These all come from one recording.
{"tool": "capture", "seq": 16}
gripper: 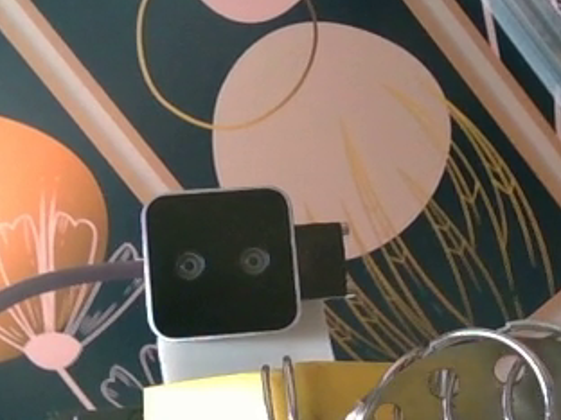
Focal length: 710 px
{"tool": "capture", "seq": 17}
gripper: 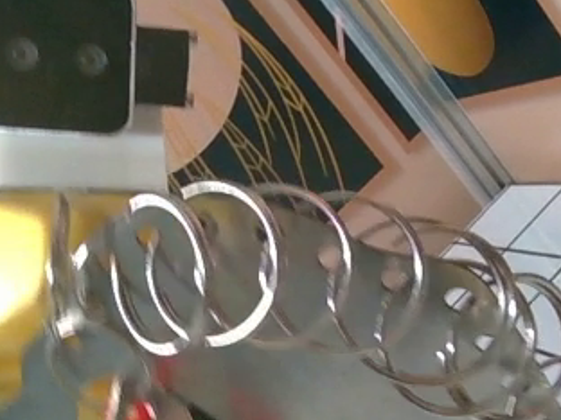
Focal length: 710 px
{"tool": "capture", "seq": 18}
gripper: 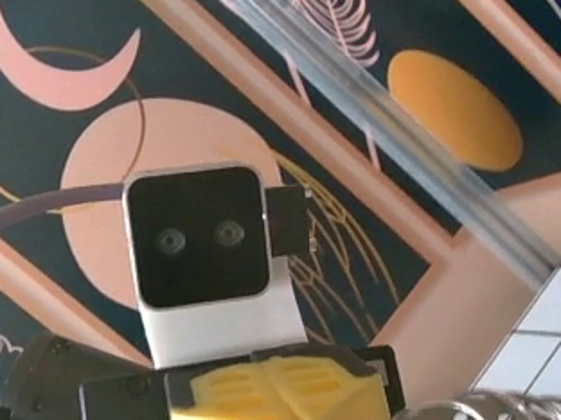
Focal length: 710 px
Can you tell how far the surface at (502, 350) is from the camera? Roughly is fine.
Depth: 32 inches.
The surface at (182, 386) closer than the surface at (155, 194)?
yes
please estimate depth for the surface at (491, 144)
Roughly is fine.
The surface at (491, 144) sits about 31 inches away.
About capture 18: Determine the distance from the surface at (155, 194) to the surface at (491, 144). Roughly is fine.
Roughly 25 inches.
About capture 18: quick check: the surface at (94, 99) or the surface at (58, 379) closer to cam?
The surface at (58, 379) is nearer.
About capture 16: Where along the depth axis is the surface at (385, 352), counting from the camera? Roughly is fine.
Looks like 30 inches.
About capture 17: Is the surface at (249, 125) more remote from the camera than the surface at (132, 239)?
yes
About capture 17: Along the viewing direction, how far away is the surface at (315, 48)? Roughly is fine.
33 inches or so.
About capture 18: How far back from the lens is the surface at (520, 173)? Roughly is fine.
About 31 inches.
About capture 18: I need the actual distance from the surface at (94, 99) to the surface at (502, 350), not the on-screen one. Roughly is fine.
21 inches
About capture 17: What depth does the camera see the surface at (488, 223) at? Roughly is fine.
Around 32 inches.
